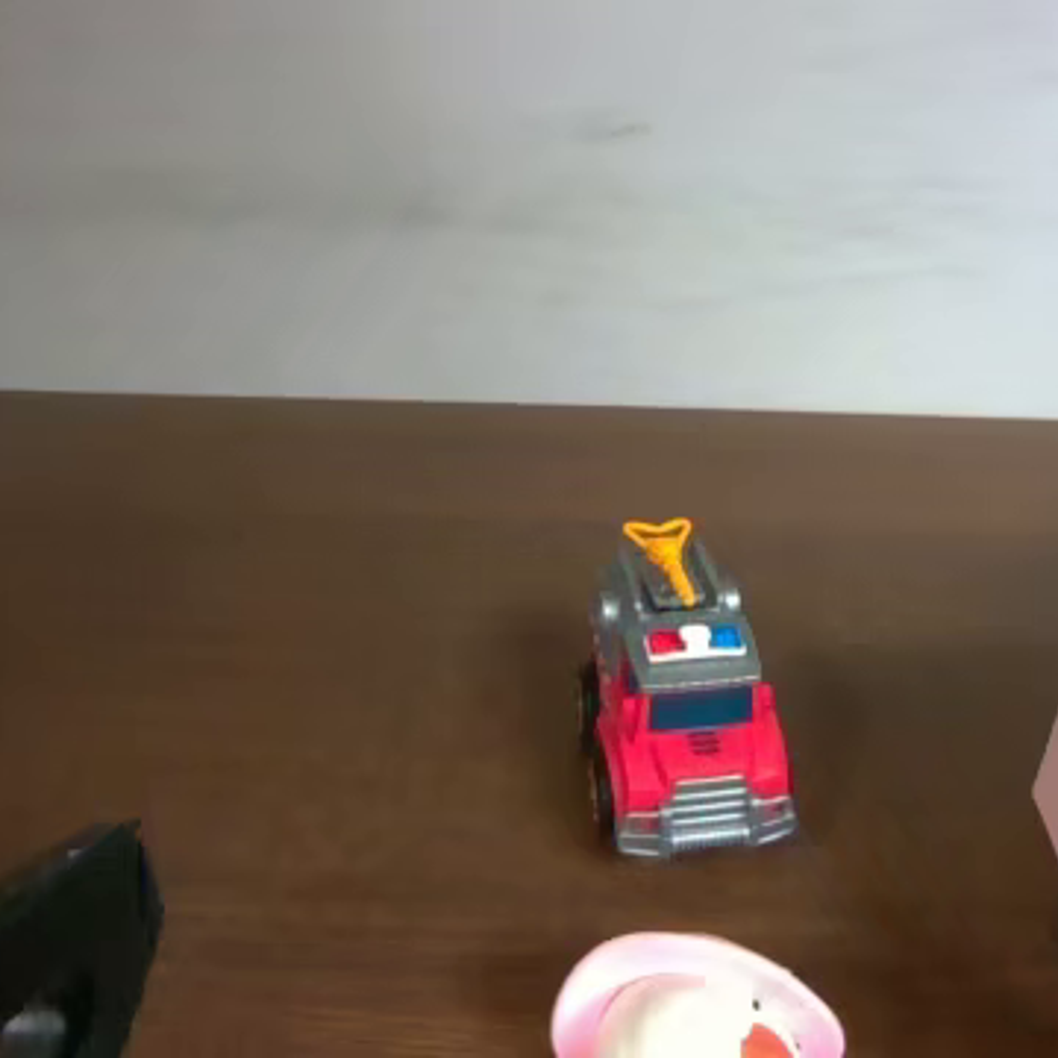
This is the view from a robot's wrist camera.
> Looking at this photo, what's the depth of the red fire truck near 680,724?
The red fire truck near 680,724 sits 29.7 cm from the camera.
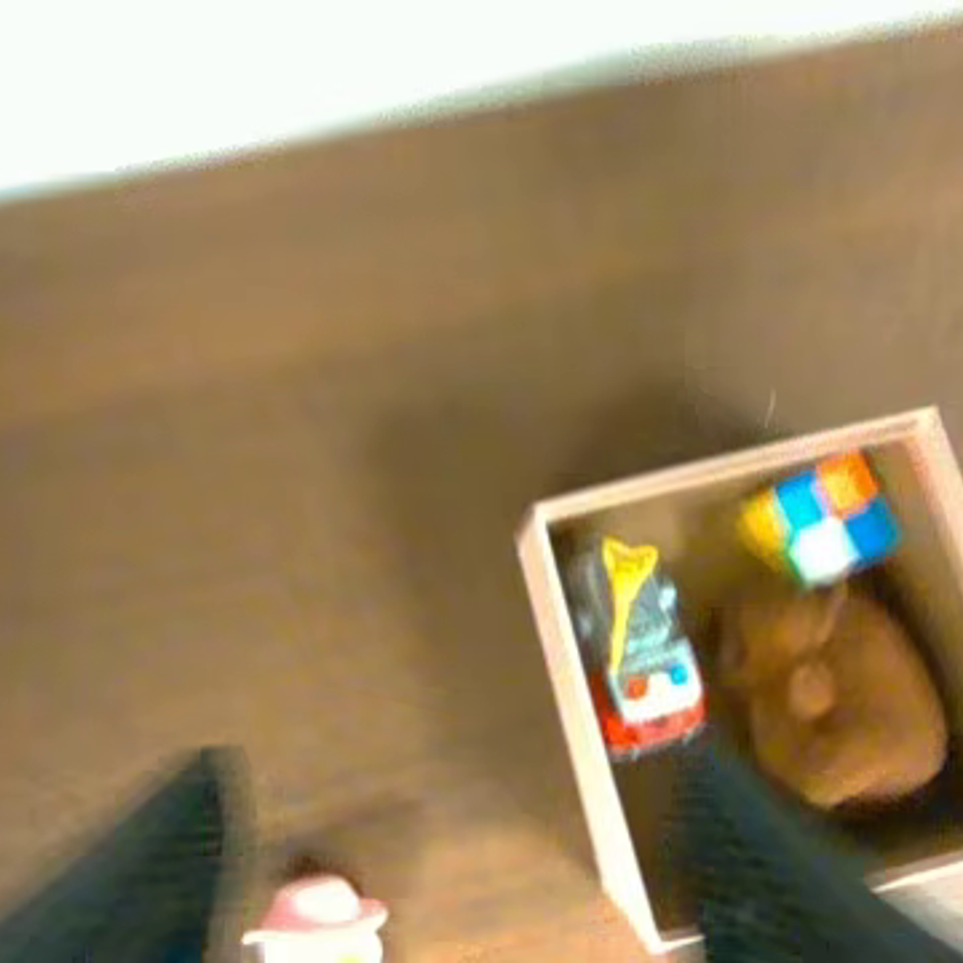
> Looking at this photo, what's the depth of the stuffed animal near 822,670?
The stuffed animal near 822,670 sits 40.1 cm from the camera.
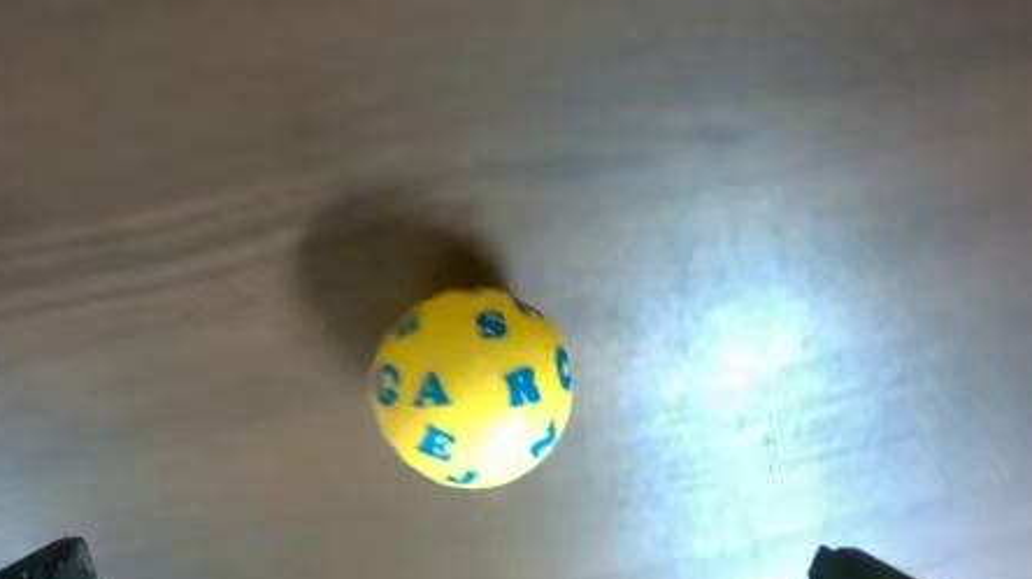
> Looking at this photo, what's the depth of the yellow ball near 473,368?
The yellow ball near 473,368 sits 22.3 cm from the camera.
